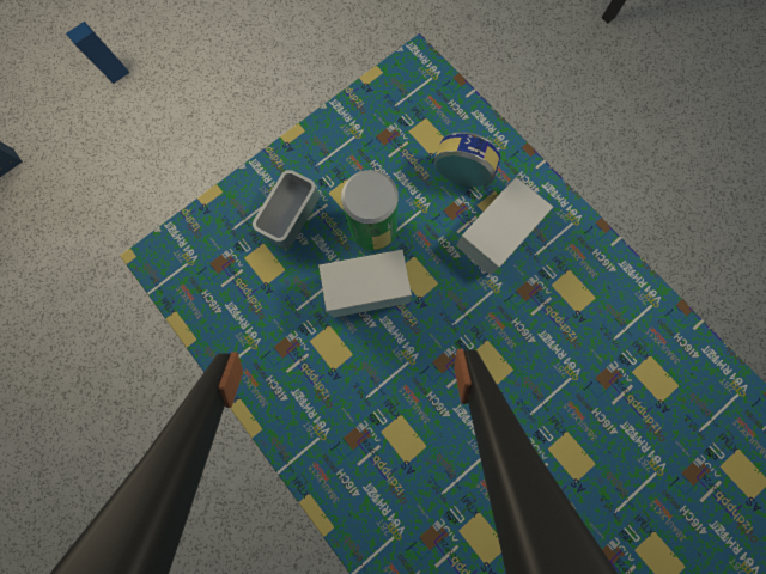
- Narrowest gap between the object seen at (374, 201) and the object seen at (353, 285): 2.2 cm
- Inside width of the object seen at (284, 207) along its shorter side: 4.3 cm
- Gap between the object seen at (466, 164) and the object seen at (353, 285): 13.7 cm
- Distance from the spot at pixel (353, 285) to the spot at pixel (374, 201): 10.6 cm
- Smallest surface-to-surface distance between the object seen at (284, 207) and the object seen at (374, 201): 6.0 cm
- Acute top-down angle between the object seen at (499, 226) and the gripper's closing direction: 47 degrees
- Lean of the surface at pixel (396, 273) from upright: 90 degrees
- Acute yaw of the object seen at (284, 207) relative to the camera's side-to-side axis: 62 degrees
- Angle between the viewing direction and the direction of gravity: 11 degrees
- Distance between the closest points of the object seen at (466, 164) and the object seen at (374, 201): 8.4 cm
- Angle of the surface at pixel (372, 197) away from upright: 90 degrees
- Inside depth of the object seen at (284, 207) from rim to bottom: 3.0 cm
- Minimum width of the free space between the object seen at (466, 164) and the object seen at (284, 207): 16.7 cm
